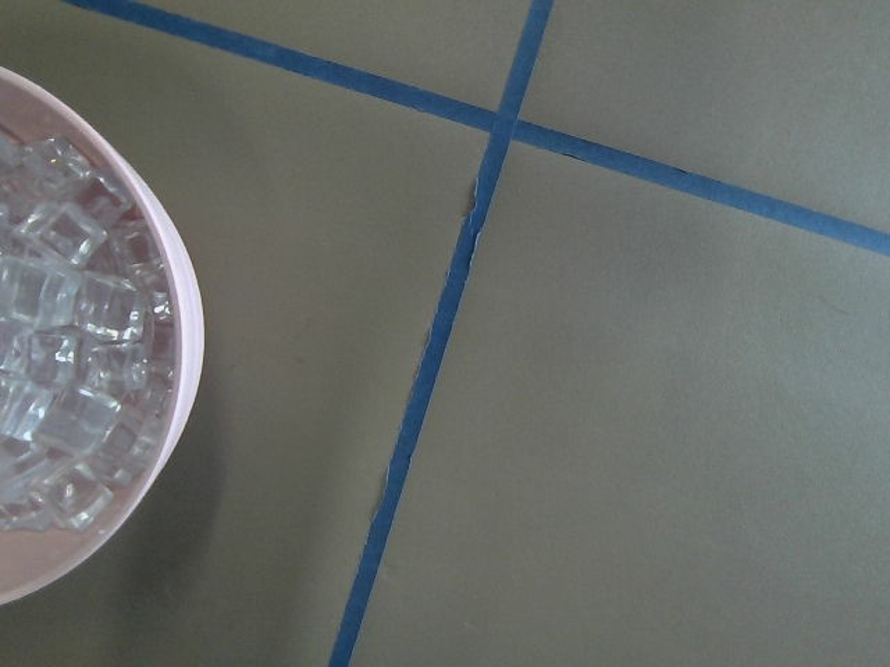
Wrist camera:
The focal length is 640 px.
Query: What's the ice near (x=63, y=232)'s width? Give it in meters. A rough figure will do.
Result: 0.03 meters
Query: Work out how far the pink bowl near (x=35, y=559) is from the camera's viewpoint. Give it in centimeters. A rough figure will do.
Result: 24 centimeters
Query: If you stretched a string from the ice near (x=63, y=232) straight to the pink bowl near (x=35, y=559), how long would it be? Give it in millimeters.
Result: 129 millimeters
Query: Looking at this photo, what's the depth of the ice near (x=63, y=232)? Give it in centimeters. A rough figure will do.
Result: 26 centimeters
